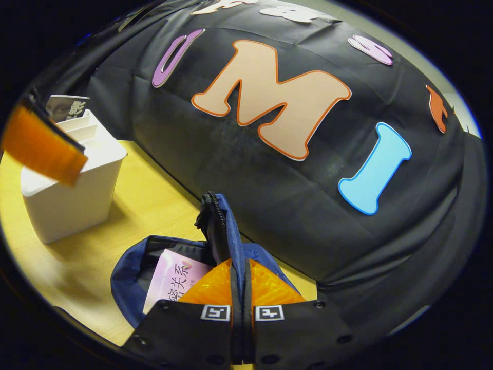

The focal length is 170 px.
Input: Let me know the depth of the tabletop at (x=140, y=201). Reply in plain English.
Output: The range from the camera to the tabletop at (x=140, y=201) is 41.9 centimetres.
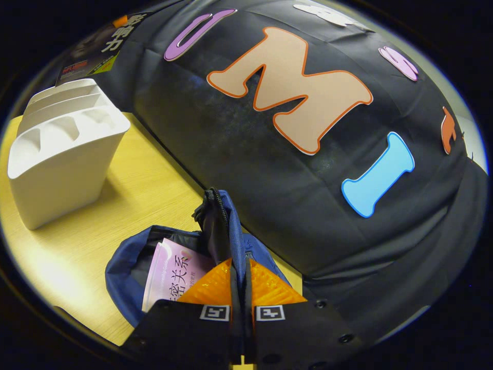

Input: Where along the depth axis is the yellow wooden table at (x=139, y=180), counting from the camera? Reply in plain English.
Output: From where the picture was taken, the yellow wooden table at (x=139, y=180) is about 39.4 centimetres away.
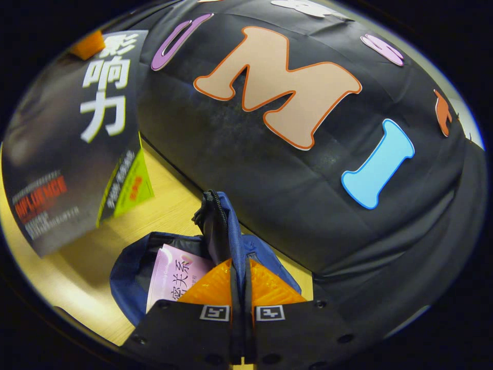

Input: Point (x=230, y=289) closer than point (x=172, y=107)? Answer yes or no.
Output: yes
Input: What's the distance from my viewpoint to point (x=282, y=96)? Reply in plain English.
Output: The camera is separated from point (x=282, y=96) by 35.1 centimetres.
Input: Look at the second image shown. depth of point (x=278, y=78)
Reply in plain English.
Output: From the lens, point (x=278, y=78) is about 32.7 centimetres away.
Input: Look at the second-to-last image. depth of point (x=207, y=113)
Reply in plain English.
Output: From where the picture was taken, point (x=207, y=113) is about 44.7 centimetres away.
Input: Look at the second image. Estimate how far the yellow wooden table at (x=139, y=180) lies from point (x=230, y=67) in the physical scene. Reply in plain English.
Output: The straight-line distance between point (x=230, y=67) and the yellow wooden table at (x=139, y=180) is 42.8 centimetres.
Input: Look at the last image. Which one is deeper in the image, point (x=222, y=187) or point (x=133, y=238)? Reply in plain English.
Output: Comparing how far point (x=133, y=238) and point (x=222, y=187) are from the camera, the farther is point (x=222, y=187).
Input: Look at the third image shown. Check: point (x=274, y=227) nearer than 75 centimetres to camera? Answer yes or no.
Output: yes
